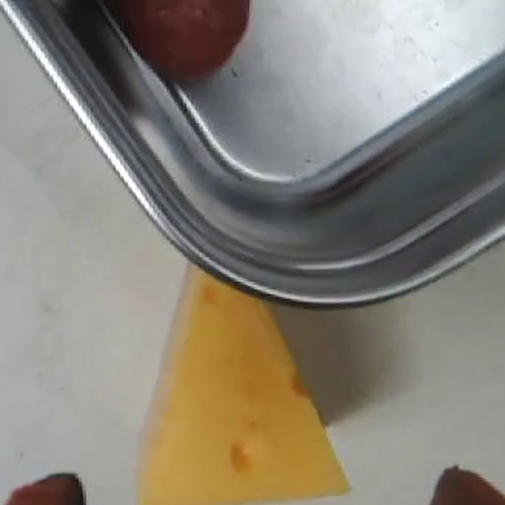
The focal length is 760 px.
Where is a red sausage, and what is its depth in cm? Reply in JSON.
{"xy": [187, 33], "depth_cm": 16.1}
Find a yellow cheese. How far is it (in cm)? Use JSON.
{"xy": [234, 436], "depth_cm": 17.1}
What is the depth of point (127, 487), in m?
0.208
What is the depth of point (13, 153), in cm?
18.1
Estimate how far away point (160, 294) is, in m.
0.194
